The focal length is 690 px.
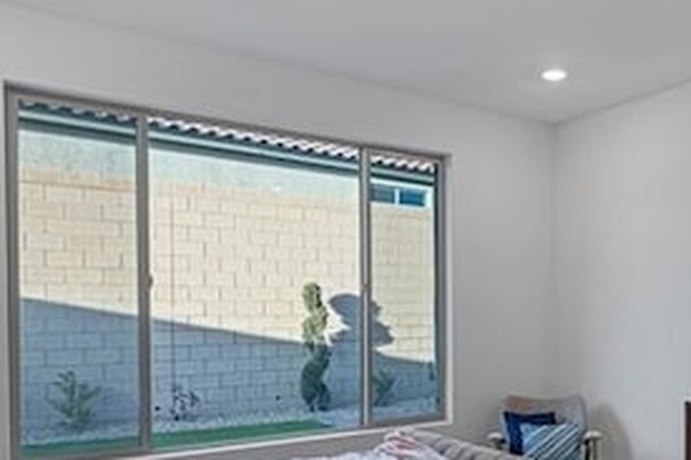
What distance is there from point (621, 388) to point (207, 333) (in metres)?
2.53

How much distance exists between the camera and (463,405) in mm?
4331

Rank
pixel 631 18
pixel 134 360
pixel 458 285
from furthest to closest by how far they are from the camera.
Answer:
pixel 458 285, pixel 134 360, pixel 631 18

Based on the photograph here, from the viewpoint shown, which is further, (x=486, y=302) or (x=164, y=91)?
(x=486, y=302)

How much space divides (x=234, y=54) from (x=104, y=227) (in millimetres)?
1108

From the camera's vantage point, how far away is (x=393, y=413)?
428 cm

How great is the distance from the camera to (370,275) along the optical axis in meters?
4.34

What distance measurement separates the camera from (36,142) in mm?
3704

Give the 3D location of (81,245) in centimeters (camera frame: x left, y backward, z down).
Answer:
(121, -371, 10)

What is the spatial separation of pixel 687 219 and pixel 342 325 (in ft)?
7.10

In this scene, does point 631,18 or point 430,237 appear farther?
point 430,237

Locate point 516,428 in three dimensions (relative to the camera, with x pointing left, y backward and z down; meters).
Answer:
(-1.06, -4.04, 1.23)

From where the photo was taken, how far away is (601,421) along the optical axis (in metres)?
4.23

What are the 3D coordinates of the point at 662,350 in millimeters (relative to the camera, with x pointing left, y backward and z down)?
(-1921, -3840, 722)

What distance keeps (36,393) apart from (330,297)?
156 cm

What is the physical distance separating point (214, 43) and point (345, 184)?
3.48ft

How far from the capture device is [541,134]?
192 inches

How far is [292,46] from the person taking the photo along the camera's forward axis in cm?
380

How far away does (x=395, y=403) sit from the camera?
170 inches

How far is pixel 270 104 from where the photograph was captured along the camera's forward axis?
159 inches

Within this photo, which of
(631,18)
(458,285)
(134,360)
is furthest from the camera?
(458,285)

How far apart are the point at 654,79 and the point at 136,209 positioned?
2926mm

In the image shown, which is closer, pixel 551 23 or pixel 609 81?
pixel 551 23
